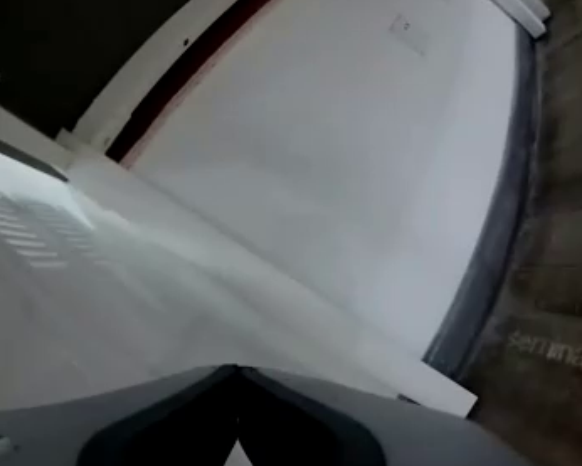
distance from the spot at x=399, y=325 to the white panel near x=357, y=155 is roughly 10.2 in
distance from the spot at x=338, y=91 to the spot at x=342, y=137 is roughly 3.1 in
distance from the spot at x=301, y=217 to the spot at x=73, y=145 is roughly 12.4 in
